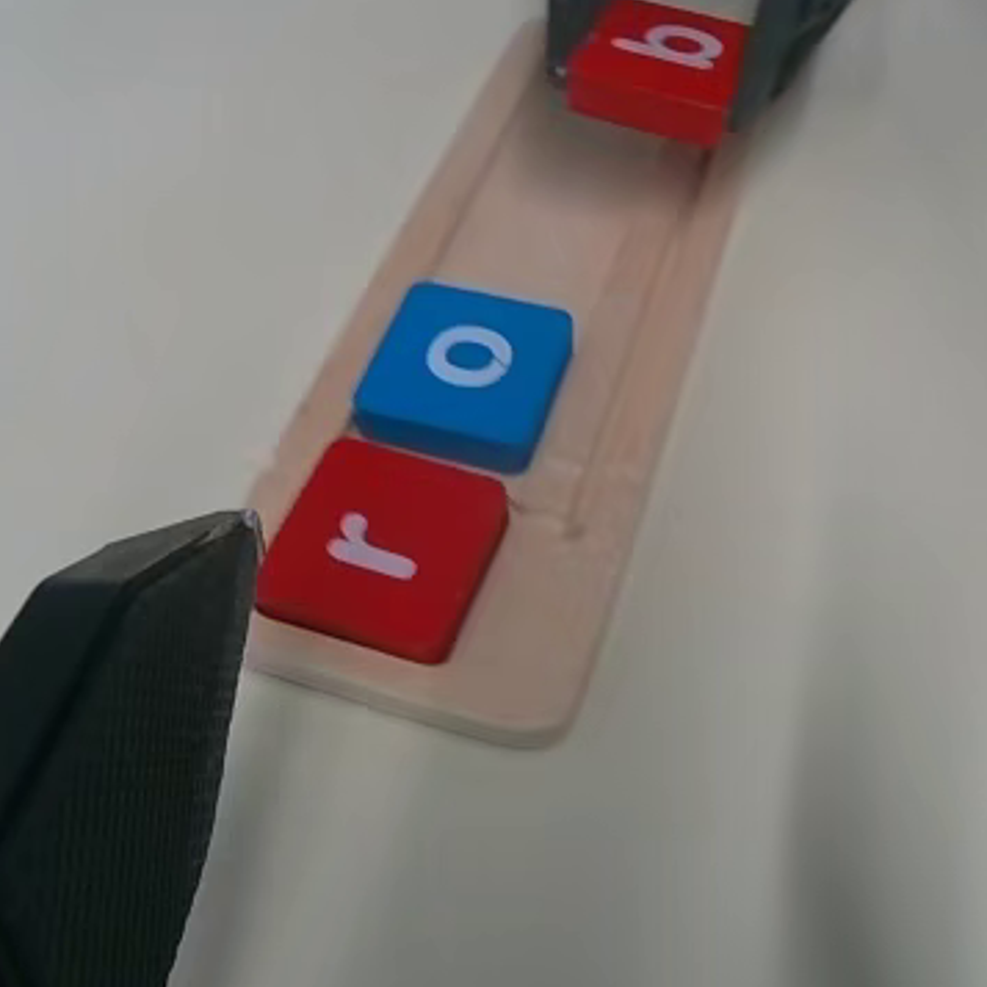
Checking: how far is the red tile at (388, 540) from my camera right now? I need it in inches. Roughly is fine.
Roughly 7 inches.

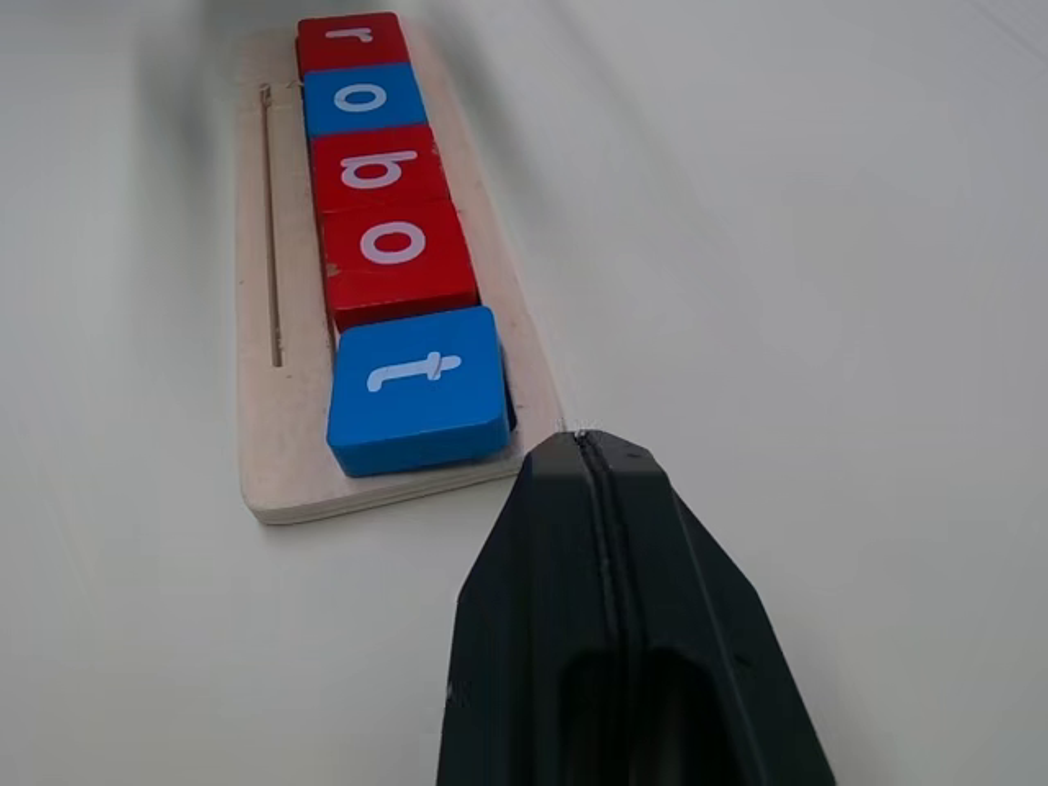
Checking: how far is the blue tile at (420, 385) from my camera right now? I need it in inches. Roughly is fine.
Roughly 5 inches.

